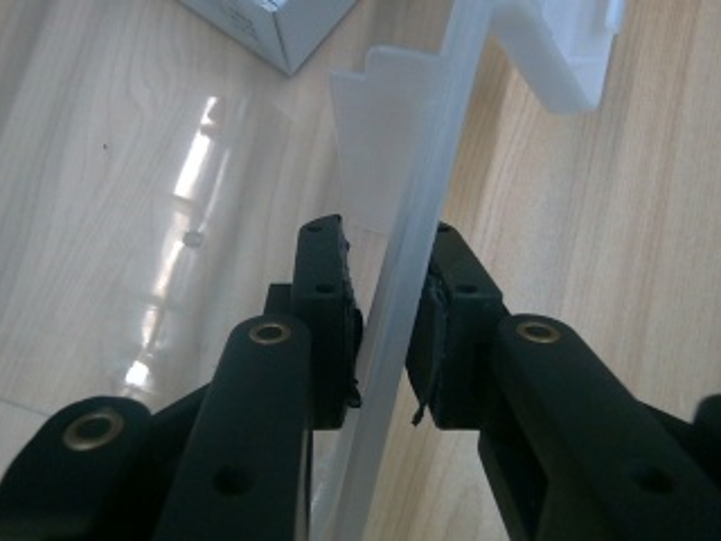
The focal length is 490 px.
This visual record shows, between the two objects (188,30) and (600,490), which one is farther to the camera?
(188,30)

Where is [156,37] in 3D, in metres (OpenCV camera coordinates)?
(-0.081, -0.092, 0.190)

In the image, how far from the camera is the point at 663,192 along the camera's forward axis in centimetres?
17.5

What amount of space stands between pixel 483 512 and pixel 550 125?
13.5 centimetres

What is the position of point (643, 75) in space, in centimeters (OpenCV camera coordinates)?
(10.4, -7.2, 18.3)

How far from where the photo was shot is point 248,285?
0.170m

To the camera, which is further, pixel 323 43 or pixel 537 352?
pixel 323 43

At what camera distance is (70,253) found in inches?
6.82

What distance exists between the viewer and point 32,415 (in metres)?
0.162

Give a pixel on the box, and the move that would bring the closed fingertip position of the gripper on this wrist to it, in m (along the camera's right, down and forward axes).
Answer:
[273,25], offset (-0.034, -0.082, 0.046)

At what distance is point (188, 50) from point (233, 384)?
0.167 metres

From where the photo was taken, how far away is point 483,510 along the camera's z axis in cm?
15.5

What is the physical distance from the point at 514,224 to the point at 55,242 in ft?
0.544

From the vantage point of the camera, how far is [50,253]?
0.173 m

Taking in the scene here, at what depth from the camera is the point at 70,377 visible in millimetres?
165

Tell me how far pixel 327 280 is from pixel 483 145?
0.379 feet

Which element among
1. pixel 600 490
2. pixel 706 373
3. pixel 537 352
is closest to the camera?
pixel 600 490

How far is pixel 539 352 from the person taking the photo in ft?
0.232
